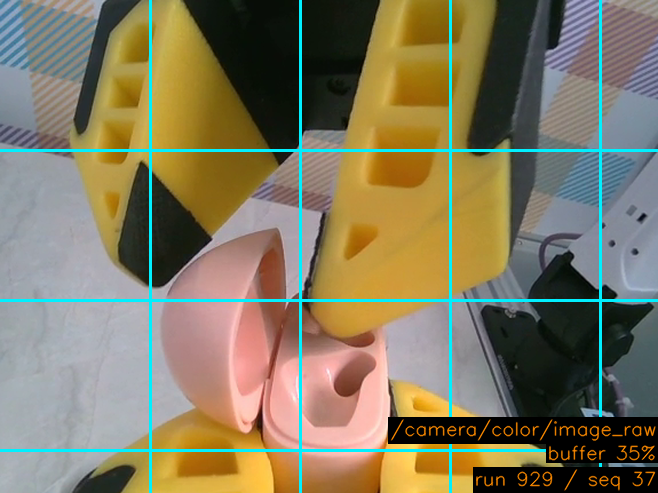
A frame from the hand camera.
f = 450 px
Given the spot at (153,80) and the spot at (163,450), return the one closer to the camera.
the spot at (163,450)
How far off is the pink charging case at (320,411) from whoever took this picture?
73 mm
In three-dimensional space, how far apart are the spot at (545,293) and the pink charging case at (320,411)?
400 mm
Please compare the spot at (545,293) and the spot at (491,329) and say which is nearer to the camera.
the spot at (545,293)
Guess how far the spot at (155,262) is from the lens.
96 mm
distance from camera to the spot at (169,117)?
96 mm
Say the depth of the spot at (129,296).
433 mm
